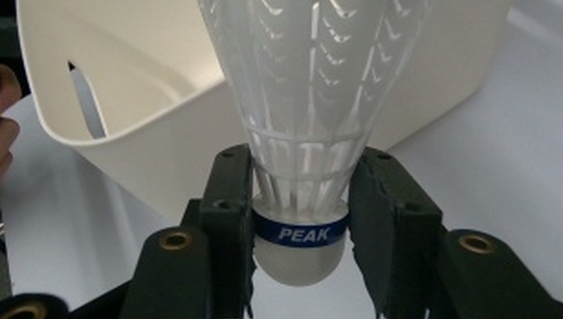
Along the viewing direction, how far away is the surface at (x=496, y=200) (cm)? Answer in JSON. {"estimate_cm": 25.2}
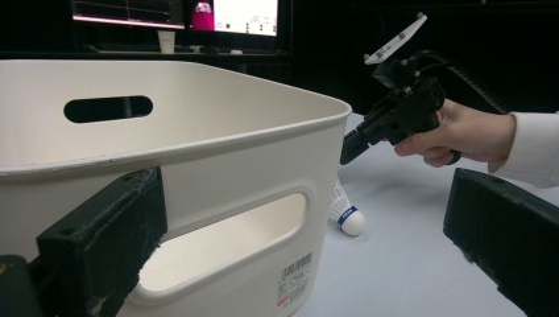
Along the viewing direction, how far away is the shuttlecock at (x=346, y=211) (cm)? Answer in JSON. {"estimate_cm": 29.4}
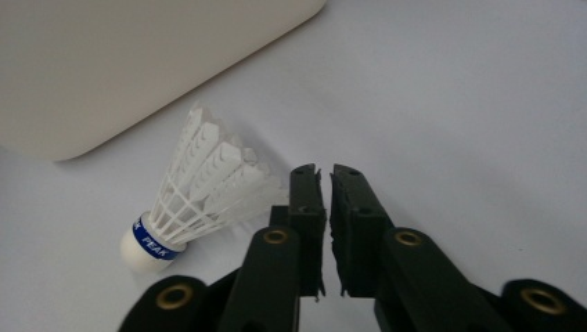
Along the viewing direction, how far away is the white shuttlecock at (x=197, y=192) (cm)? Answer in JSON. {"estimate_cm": 11.7}
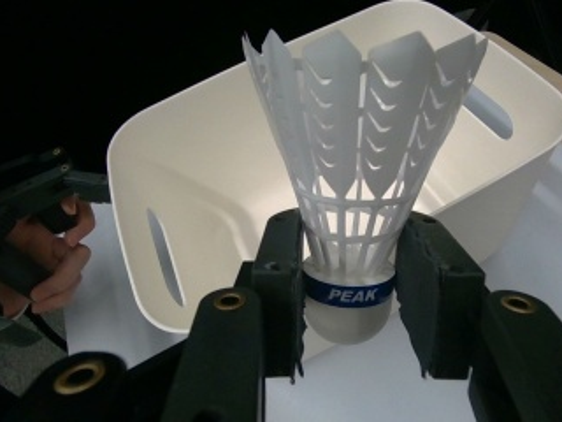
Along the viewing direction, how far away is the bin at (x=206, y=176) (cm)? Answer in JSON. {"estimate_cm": 34.7}
